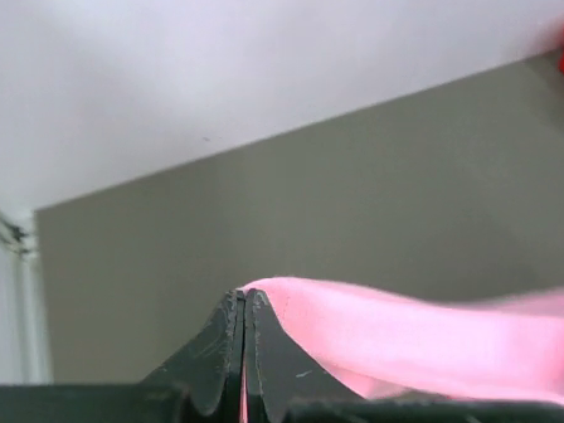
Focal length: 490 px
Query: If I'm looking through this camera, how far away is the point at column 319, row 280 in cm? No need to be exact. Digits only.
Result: 66
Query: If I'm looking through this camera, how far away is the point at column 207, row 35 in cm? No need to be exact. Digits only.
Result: 60
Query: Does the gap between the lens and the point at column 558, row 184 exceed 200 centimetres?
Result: no
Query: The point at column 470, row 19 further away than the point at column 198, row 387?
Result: yes
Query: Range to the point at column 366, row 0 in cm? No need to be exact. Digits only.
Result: 64
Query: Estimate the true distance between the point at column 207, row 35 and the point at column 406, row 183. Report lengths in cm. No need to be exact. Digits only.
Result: 34
